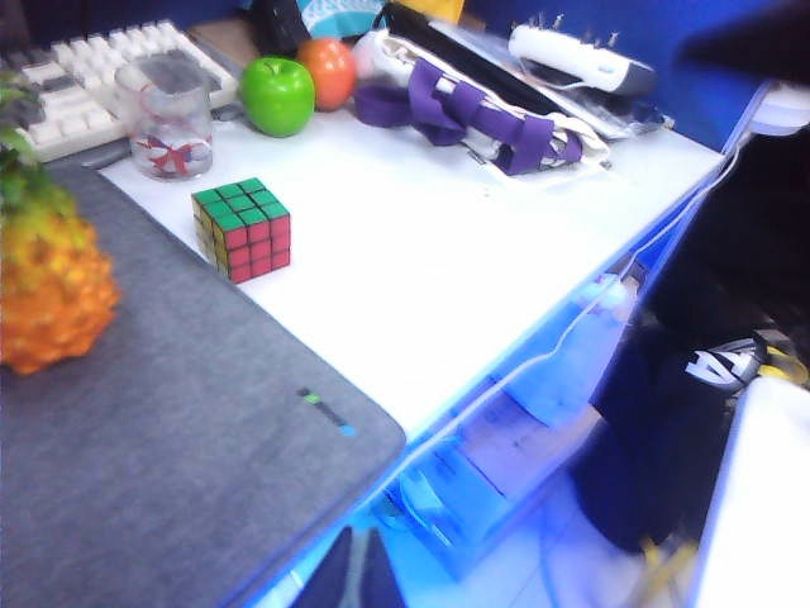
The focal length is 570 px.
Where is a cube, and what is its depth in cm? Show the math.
Position in the image: (241, 218)
Endpoints: (232, 183), (255, 276)
Size in pixels = √((255 - 232)² + (276 - 183)²) = 96 px
Physical size ≈ 7.7 cm
Distance = focal length × physical size / size in pixels = 570 × 7.7 / 96 = 45.7 cm
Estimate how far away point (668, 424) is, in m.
1.004
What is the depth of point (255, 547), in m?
0.298
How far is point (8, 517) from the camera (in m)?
0.295
